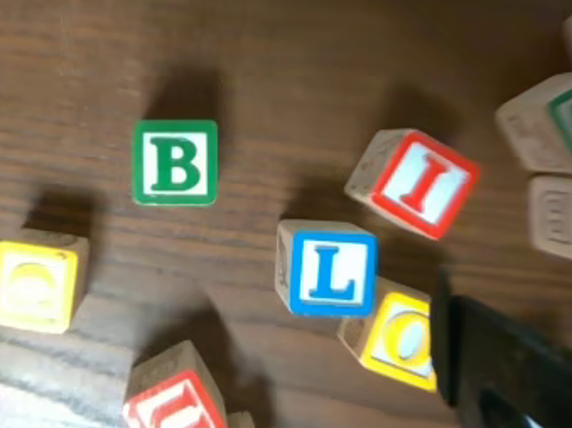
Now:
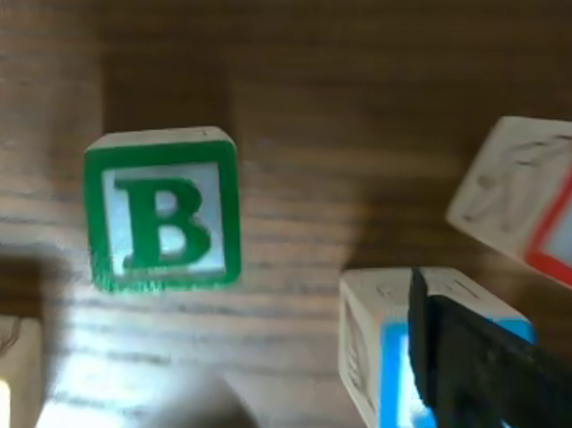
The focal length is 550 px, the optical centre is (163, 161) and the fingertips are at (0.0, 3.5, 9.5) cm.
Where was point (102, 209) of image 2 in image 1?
[141, 155]
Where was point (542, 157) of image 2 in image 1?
[388, 147]
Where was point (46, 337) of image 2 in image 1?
[92, 251]
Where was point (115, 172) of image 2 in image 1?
[151, 134]
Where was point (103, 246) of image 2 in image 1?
[140, 177]
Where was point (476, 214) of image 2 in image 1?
[357, 183]
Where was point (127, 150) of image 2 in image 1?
[158, 123]
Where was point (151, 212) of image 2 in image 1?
[168, 159]
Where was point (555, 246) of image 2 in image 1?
[389, 193]
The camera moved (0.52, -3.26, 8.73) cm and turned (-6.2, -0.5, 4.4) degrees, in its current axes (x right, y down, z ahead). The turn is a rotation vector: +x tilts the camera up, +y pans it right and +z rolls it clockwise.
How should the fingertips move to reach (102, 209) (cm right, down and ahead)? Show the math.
In image 1: (141, 155)
Lens distortion: small
Without the rotation = (141, 155) rotated by (6.2, 0.5, -4.4) degrees = (143, 97)
Shift in y = 97 - 209 = -112 px
Pixels from centre = 97 - 161 = -64 px
Depth = (focal length · move down - pixels from centre · move ahead) / shift = (550 · (-3.26) - (-64) · 8.73) / (-112) = (-1793 - (-558.72)) / (-112) = -1234.28 / (-112) = 11.0 cm
Right of the camera = (x - centre x) · depth / focal length = (102 - 163) · 11.0 / 550 = -1.2 cm
Down from the camera = (y - centre y) · depth / focal length = (209 - 161) · 11.0 / 550 = 1.0 cm
Offset = (right, down, depth) - fingertips = (-1.2, 1.0, 11.0) - (0.0, 3.5, 9.5) = (-1.2, -2.5, 1.5) cm
If I closed now, would that point be between the fingertips? no
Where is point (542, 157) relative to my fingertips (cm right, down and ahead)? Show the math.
In image 1: (388, 147)
Lens distortion: small
Without the rotation = (388, 147) rotated by (6.2, 0.5, -4.4) degrees = (392, 69)
Shift in x = 392 - 542 = -150 px
Pixels from centre = 392 - 163 = 229 px
Depth = (focal length · move right - pixels from centre · move ahead) / shift = (550 · 0.52 - 229 · 8.73) / (-150) = (286 - 1999.17) / (-150) = -1713.17 / (-150) = 11.4 cm
Right of the camera = (x - centre x) · depth / focal length = (542 - 163) · 11.4 / 550 = 7.9 cm
Down from the camera = (y - centre y) · depth / focal length = (157 - 161) · 11.4 / 550 = -0.1 cm
Offset = (right, down, depth) - fingertips = (7.9, -0.1, 11.4) - (0.0, 3.5, 9.5) = (7.9, -3.6, 1.9) cm
If I closed now, would that point be between the fingertips? no
